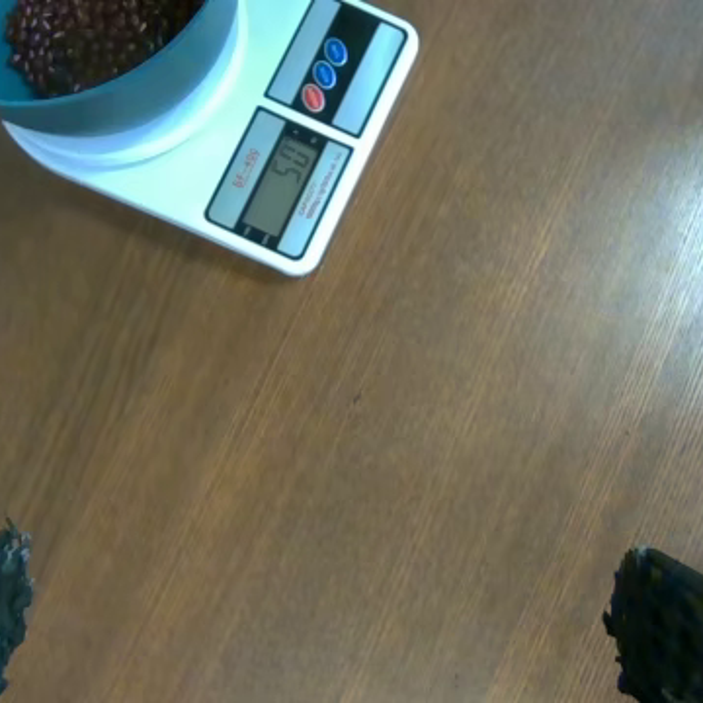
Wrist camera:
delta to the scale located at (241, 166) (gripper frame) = left: 2 inches; up: 1 inch; forward: 11 inches
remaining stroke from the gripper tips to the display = 11 inches
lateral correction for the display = left
